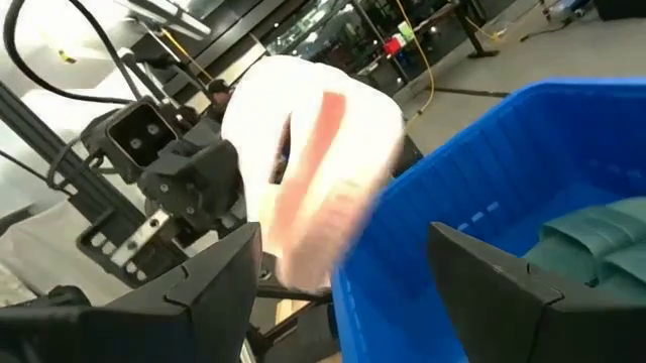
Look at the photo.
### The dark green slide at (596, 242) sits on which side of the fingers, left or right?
right

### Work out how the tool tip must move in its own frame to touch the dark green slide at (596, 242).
right by 32.4cm, then down by 15.7cm, then forward by 24.9cm

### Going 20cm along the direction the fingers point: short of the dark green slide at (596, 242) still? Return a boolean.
true

